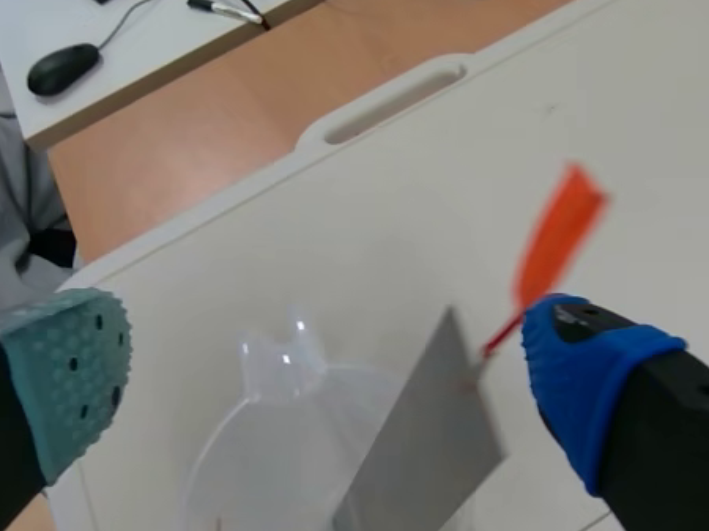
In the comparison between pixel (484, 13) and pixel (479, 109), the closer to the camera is pixel (479, 109).
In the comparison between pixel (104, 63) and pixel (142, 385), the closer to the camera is pixel (142, 385).
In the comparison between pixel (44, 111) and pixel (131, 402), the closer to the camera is pixel (131, 402).
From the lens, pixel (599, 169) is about 34 cm away.
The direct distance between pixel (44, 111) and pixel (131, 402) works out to 66 cm.
